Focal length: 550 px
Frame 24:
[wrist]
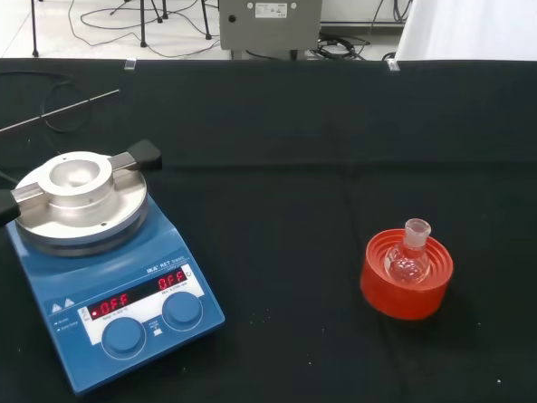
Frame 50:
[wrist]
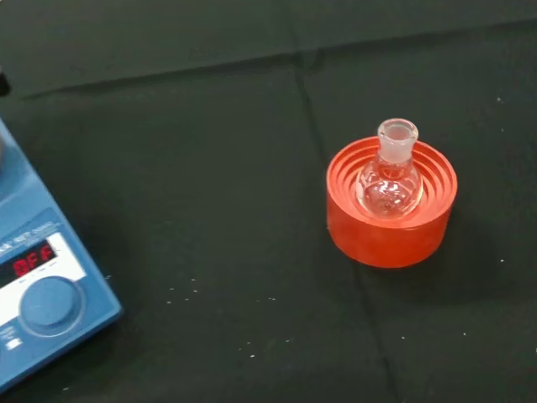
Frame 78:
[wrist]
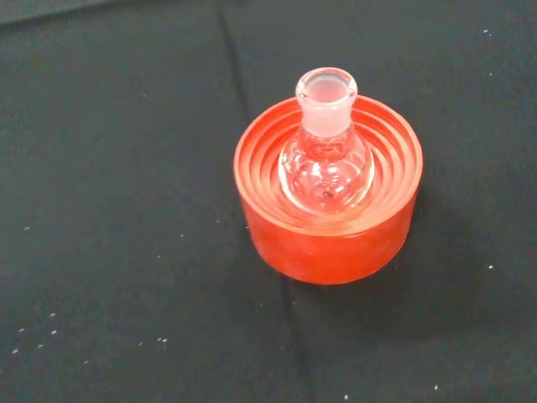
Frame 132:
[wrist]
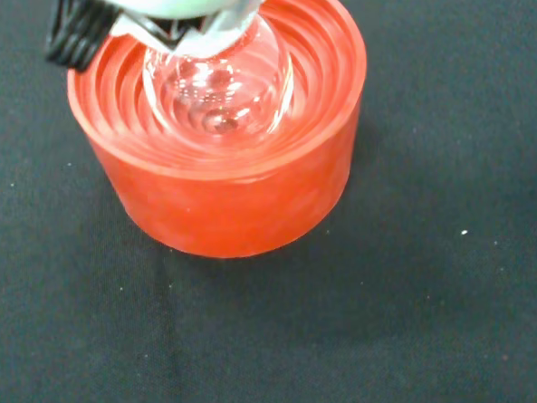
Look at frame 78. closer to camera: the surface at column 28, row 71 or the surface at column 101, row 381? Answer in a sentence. That would be the surface at column 101, row 381.
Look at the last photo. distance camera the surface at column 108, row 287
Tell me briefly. Maybe 192 mm.
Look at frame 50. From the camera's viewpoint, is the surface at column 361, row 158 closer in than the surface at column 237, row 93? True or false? True.
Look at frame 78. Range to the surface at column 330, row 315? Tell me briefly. About 286 mm from the camera.
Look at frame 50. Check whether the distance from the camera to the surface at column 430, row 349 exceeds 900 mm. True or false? False.
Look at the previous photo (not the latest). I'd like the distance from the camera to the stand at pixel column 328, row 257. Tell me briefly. Depth: 272 mm.
